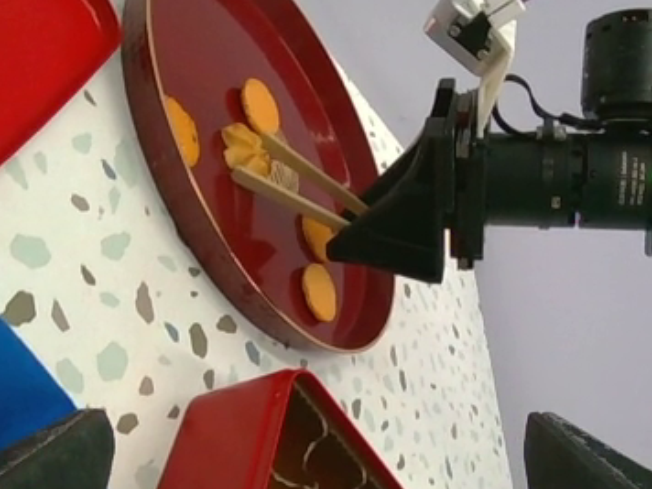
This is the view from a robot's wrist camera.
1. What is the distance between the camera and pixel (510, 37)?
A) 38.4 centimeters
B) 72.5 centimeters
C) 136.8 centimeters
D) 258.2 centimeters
A
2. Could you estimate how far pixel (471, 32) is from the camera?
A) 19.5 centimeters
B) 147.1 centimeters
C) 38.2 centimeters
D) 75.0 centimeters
C
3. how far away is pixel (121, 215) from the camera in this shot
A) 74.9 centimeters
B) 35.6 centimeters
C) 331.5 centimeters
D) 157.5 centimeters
B
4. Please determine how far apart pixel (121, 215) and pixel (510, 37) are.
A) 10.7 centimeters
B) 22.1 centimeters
B
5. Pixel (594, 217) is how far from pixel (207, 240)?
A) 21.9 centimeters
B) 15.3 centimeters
A
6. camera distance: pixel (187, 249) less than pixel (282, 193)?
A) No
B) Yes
B
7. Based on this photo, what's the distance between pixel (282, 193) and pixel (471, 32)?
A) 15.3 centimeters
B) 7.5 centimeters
A
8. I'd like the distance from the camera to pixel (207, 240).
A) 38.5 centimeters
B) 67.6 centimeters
A
